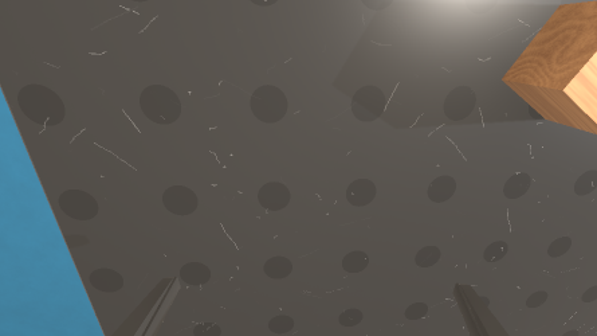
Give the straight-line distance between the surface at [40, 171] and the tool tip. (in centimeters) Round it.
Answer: 13
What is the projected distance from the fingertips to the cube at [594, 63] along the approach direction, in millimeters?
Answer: 45
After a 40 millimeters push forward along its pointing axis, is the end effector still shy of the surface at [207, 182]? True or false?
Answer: true
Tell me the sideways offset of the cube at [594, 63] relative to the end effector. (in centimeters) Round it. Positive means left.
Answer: -10
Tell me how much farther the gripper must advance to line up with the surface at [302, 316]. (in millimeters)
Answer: 51
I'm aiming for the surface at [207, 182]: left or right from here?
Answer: left
